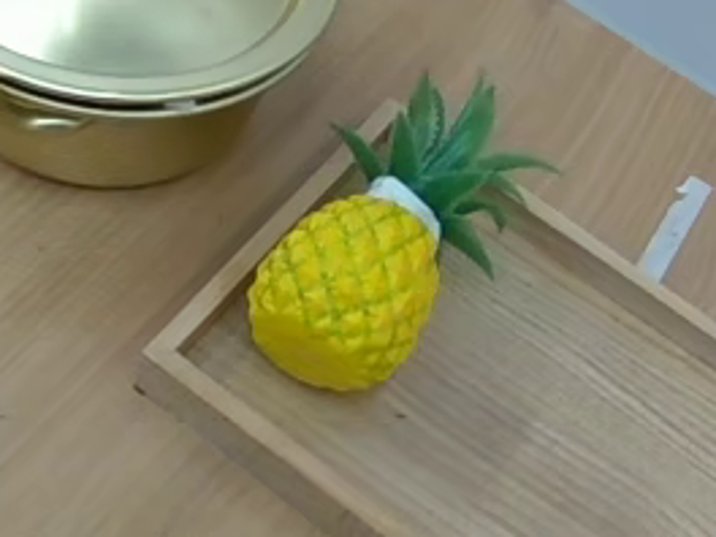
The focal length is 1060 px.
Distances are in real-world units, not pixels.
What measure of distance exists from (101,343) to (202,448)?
0.05m

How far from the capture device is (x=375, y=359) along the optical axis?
1.105ft

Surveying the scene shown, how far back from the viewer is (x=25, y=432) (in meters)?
0.35

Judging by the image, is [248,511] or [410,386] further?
[410,386]

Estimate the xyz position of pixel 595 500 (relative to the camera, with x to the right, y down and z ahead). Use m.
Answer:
(0.084, 0.083, 0.379)

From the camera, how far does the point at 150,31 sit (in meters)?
0.36

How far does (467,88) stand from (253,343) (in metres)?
0.18

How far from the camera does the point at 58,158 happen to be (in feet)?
1.24

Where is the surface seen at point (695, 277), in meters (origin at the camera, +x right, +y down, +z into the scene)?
(0.145, 0.004, 0.462)

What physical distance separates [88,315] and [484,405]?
14.7 centimetres

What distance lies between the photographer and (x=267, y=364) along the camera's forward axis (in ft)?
1.22

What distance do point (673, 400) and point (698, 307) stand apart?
0.189 ft

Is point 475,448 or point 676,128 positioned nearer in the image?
point 475,448

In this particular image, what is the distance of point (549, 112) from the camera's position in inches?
19.44

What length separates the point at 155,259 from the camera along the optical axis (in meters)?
0.40

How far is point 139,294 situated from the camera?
38.5cm

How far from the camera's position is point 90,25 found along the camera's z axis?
0.35 meters

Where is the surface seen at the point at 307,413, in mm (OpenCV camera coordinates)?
(-18, 51, 368)

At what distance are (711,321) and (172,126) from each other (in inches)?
8.69

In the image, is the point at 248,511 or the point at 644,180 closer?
the point at 248,511

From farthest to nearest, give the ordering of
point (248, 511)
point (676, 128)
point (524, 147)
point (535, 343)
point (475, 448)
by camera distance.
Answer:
point (676, 128), point (524, 147), point (535, 343), point (475, 448), point (248, 511)

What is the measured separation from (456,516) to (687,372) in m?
0.12

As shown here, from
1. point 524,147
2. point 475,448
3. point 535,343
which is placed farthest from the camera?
point 524,147
